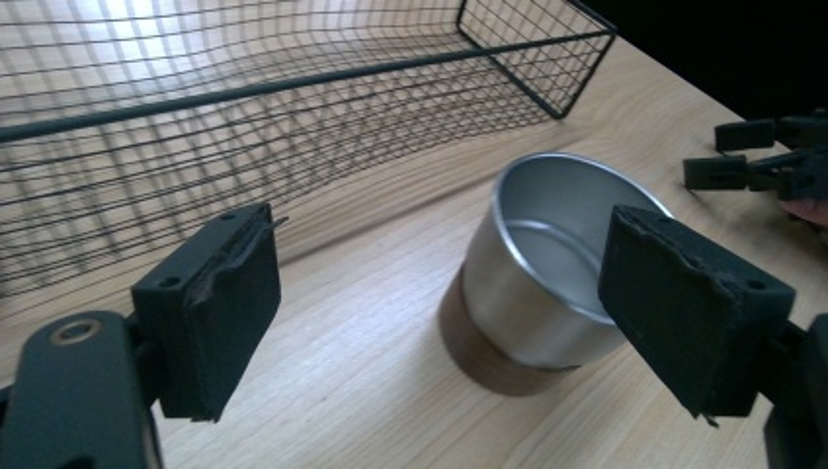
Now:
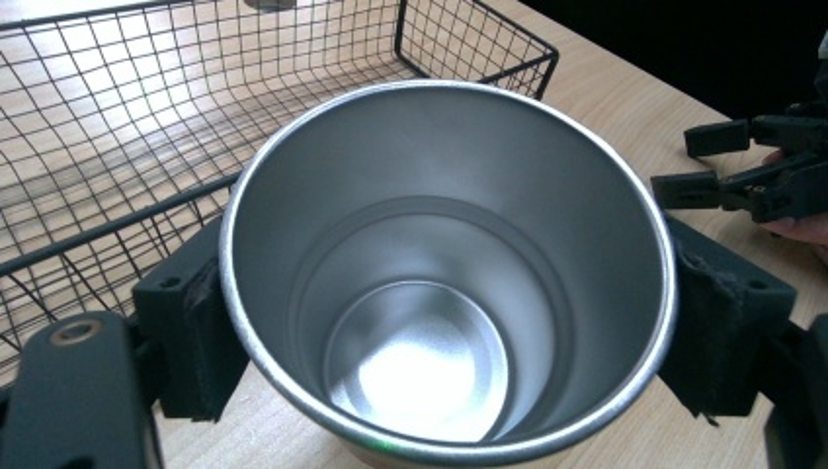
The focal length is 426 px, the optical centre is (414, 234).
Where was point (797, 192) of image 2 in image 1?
[820, 173]
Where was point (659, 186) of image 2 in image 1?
[690, 167]
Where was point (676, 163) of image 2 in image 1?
[704, 153]
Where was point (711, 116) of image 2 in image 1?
[736, 121]
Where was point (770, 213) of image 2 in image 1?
[795, 191]
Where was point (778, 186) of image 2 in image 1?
[804, 167]
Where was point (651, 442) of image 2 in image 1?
hidden
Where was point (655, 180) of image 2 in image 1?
[687, 162]
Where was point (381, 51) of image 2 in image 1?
[437, 22]
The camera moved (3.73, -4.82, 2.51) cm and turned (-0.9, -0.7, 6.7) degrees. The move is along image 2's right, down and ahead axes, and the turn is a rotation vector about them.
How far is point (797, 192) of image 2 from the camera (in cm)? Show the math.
Same point in image 1: (820, 173)
Lens distortion: small
Corrected for the turn = (820, 173) rotated by (0.9, 0.7, -6.7) degrees = (821, 117)
Disparity in y = 117 - 192 = -75 px
Pixels from centre = 117 - 234 = -117 px
Depth = (focal length * move down - pixels from centre * move ahead) / disparity = (426 * (-4.82) - (-117) * 2.51) / (-75) = (-2053.32 - (-293.67)) / (-75) = -1759.65 / (-75) = 23.5 cm
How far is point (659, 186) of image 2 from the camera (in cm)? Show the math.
Same point in image 1: (690, 167)
Lens distortion: small
Corrected for the turn = (690, 167) rotated by (0.9, 0.7, -6.7) degrees = (688, 127)
Disparity in y = 127 - 186 = -59 px
Pixels from centre = 127 - 234 = -107 px
Depth = (focal length * move down - pixels from centre * move ahead) / disparity = (426 * (-4.82) - (-107) * 2.51) / (-59) = (-2053.32 - (-268.57)) / (-59) = -1784.75 / (-59) = 30.2 cm
